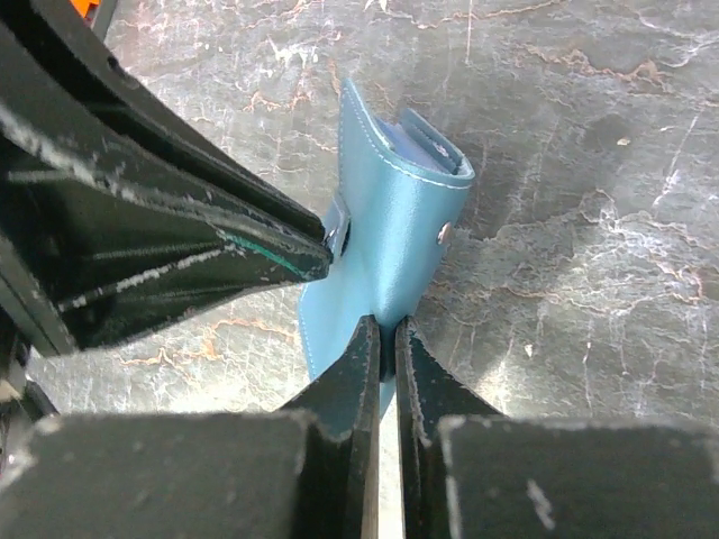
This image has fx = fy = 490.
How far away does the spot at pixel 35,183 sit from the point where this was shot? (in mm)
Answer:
The depth is 113mm.
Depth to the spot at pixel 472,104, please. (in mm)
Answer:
It's 183mm away.
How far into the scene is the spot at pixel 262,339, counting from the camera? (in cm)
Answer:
Roughly 25.0cm from the viewpoint.
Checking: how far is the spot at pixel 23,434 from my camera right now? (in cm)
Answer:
About 39.7cm.
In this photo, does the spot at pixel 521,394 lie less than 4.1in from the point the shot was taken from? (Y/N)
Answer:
N.
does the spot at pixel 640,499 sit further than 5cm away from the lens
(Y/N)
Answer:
N.
